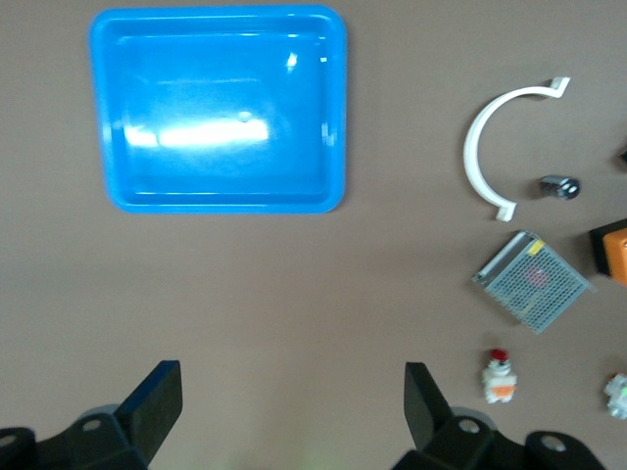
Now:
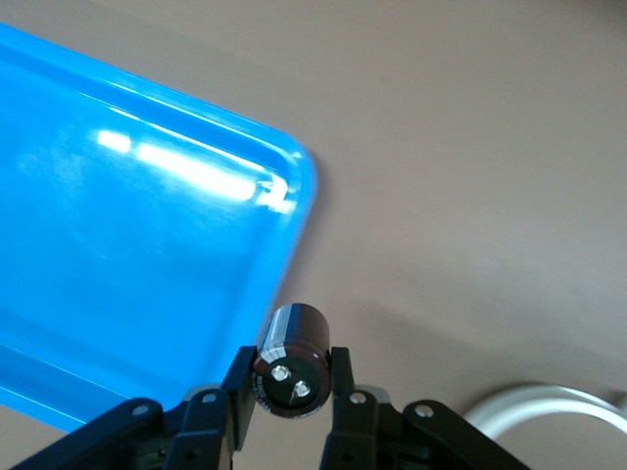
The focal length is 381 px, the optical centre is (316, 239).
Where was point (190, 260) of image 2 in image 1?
[292, 105]
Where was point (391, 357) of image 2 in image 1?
[420, 114]
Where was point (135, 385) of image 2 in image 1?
[289, 187]
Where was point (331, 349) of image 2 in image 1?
on the gripper
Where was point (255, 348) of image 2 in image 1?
on the gripper
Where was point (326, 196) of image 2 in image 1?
[353, 36]
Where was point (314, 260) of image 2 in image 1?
[360, 76]
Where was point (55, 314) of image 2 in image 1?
[231, 167]
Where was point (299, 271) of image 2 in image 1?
[353, 86]
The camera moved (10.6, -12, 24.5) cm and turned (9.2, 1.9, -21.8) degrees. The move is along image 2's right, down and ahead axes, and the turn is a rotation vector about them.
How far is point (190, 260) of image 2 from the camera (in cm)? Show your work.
Same point in image 1: (292, 105)
Lens distortion: small
With the camera's turn undone = (292, 105) rotated by (-9.2, -1.9, 21.8) degrees = (319, 168)
Parallax in x = 319 - 190 = 129 px
Pixels from centre = 319 - 316 = 3 px
Depth = (focal length · move right - pixels from centre · move ahead) / parallax = (381 · 10.6 - 3 · 24.5) / 129 = (4038.6 - 73.5) / 129 = 3965.1 / 129 = 30.7 cm
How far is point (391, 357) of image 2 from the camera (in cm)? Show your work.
Same point in image 1: (420, 114)
Lens distortion: small
With the camera's turn undone = (420, 114) rotated by (-9.2, -1.9, 21.8) degrees = (430, 221)
Parallax in y = 221 - 357 = -136 px
Pixels from centre = 221 - 239 = -18 px
Depth = (focal length · move down - pixels from centre · move ahead) / parallax = (381 · (-12) - (-18) · 24.5) / (-136) = (-4572 - (-441)) / (-136) = -4131 / (-136) = 30.4 cm
